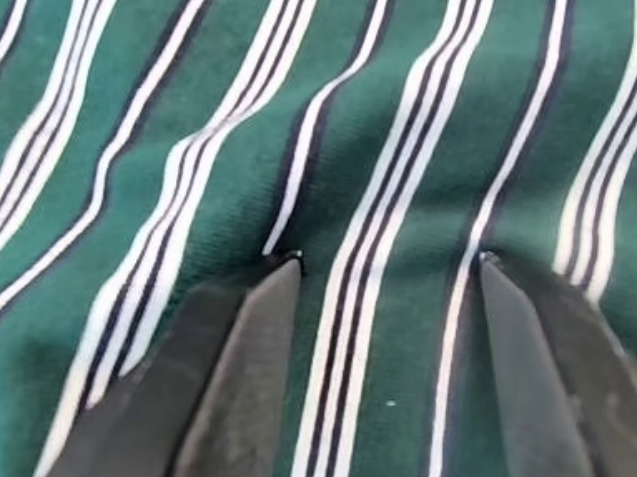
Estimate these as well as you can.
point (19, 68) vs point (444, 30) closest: point (444, 30)
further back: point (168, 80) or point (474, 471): point (168, 80)
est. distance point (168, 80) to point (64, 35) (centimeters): 3.4
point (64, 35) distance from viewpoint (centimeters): 12.5
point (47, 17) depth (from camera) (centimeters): 12.8
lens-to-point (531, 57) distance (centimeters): 9.7
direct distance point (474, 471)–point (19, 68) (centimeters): 13.3
